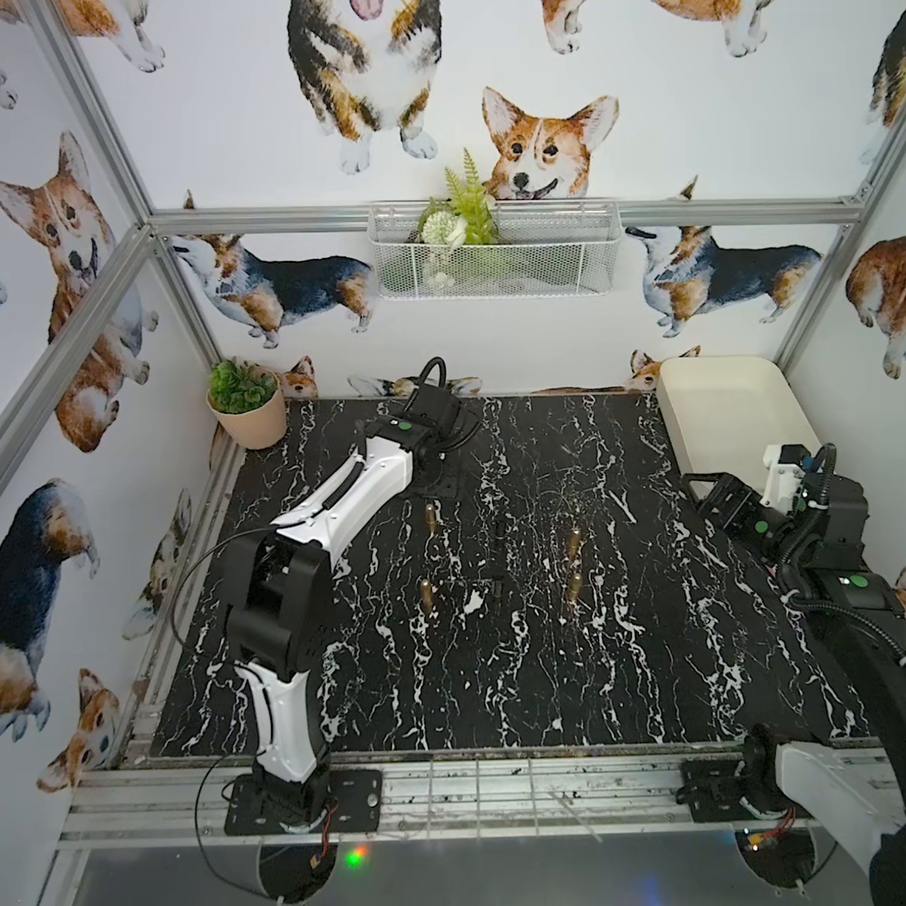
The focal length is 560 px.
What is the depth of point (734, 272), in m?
1.060
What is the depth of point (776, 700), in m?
0.840
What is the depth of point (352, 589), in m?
0.955
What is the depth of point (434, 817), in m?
0.739
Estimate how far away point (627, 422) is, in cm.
120.0
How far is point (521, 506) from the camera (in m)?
1.061
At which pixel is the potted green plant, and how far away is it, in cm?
(246, 397), 105.0 cm
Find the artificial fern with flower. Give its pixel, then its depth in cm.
(466, 217), 83.1 cm
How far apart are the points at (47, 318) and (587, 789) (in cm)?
94.8
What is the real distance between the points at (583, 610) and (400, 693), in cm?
31.7
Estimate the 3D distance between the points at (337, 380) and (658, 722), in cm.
90.2
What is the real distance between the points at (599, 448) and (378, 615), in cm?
54.6
